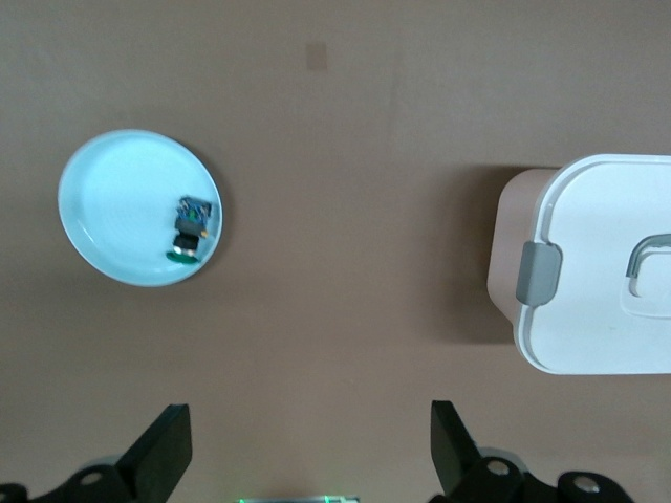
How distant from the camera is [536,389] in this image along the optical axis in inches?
24.69

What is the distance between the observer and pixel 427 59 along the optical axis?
482 millimetres

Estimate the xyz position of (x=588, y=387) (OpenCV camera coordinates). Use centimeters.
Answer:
(39.5, 20.7, 63.6)

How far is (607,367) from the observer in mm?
438

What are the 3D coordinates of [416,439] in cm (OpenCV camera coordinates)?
(12.2, 28.7, 63.1)

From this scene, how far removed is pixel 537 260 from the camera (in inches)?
15.64

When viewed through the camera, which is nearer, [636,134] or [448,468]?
[448,468]

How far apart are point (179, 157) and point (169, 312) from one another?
8.01 inches

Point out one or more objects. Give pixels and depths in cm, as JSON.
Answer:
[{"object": "blue plate", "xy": [110, 200], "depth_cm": 49.0}]

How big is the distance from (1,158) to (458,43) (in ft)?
1.815

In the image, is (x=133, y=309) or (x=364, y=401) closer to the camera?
(x=133, y=309)

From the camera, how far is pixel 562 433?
25.84 inches

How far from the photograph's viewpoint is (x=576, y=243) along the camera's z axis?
15.51 inches

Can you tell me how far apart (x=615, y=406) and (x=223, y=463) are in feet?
2.061

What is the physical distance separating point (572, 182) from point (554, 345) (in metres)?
0.169

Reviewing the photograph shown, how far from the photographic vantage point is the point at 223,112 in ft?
1.565

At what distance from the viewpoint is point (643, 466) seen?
0.694 m

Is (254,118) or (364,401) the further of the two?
(364,401)
